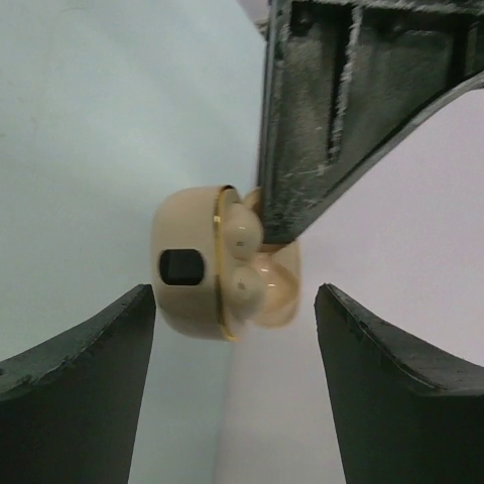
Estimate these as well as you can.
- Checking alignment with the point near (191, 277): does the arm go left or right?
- In the photo, the point near (191, 277) is found to the left of the gripper.
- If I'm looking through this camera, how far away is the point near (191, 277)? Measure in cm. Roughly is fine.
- The point near (191, 277) has a depth from the camera of 14 centimetres.
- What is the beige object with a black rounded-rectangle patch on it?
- It looks like a small open case, possibly for earbuds, though exactly what it is isn't clear.
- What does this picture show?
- A wrist or gripper camera view shows two dark gripper fingers near a small open beige case-like object with rounded bumps, beside a dark ribbed part, against pale surfaces.
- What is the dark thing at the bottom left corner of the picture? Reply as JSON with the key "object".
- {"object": "gripper finger"}
